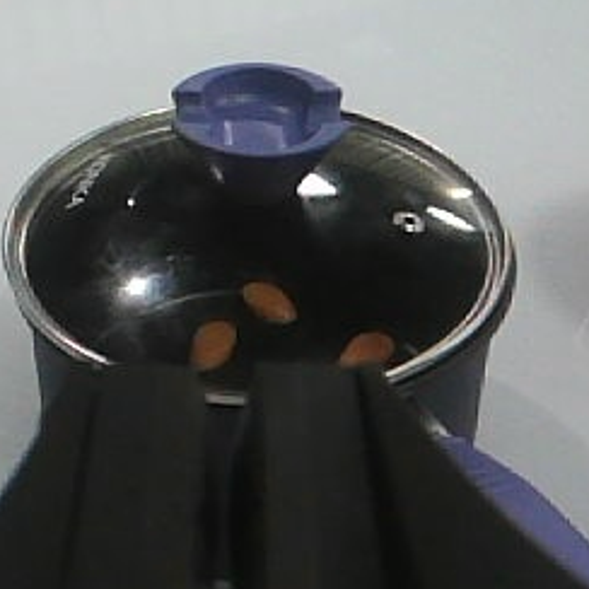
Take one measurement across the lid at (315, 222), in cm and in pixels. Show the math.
Physical size ≈ 16.7 cm
Opposite edges: (9, 264), (485, 200)
Apparent size = √((485 − 9)² + (264 − 200)²) = 480 px
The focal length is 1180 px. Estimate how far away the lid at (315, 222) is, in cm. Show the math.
Distance from the camera = focal length × physical size / apparent size = 1180 × 16.7 / 480 = 41.1 cm
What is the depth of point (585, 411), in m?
0.459
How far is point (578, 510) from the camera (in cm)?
41.9
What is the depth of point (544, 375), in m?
0.475
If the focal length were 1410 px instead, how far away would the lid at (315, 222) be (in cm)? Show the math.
Distance from the camera = focal length × physical size / apparent size = 1410 × 16.7 / 480 = 49.1 cm
